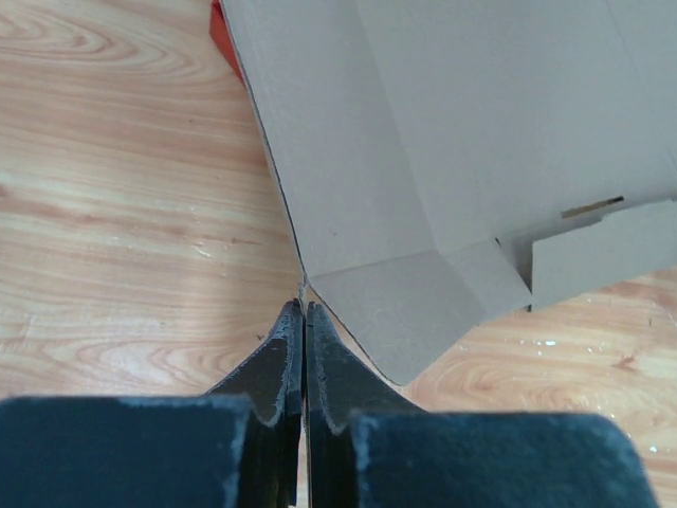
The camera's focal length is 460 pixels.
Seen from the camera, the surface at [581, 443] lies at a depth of 3.3 centimetres.
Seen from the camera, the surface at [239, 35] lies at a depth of 31.6 centimetres.
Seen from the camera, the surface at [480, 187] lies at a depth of 36.9 centimetres.
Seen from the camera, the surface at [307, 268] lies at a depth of 31.3 centimetres.
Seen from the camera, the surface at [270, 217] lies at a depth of 31.8 centimetres.
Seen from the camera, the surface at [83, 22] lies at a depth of 30.0 centimetres.
